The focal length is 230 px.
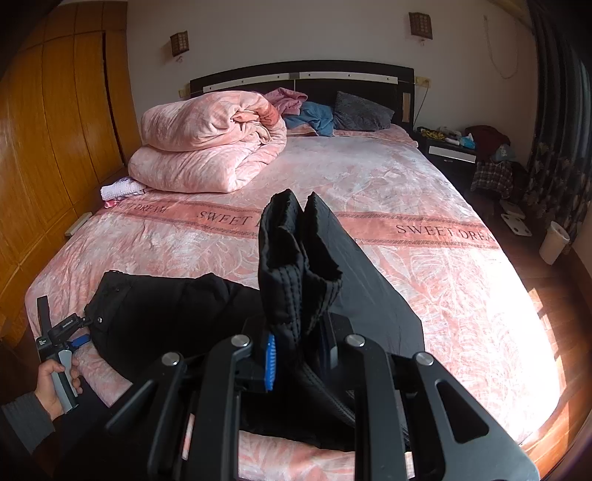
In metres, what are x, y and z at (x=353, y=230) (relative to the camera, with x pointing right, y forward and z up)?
(0.149, 0.583, 0.030)

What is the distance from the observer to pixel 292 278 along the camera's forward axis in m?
0.092

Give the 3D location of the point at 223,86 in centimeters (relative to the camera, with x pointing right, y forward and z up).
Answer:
(-66.2, 161.9, 140.7)

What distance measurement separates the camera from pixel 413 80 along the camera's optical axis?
1347 millimetres

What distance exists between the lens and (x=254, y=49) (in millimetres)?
1400

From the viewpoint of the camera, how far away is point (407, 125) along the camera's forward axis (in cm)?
158.7

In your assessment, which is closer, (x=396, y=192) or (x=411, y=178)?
(x=396, y=192)

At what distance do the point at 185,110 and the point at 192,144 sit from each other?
16.9cm

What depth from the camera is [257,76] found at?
1.548 m

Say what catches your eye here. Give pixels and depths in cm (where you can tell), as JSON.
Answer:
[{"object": "folded pink duvet", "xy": [207, 144], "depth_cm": 75.2}, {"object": "nightstand", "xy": [448, 148], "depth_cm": 136.2}, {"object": "white bin", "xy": [553, 242]}, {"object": "leg cuffs", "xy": [296, 259], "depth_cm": 10.1}, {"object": "pants", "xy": [177, 315], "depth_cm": 35.5}, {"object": "wooden wardrobe", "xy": [55, 130]}]

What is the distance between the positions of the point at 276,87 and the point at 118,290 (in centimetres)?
186.7

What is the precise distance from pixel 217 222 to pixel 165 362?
2.065ft

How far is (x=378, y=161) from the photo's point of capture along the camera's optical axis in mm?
998

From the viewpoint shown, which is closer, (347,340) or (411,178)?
(347,340)

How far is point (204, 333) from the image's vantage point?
331 millimetres

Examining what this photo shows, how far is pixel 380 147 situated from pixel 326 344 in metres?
1.338

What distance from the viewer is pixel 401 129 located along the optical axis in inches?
56.34

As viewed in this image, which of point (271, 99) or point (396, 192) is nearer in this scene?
point (396, 192)
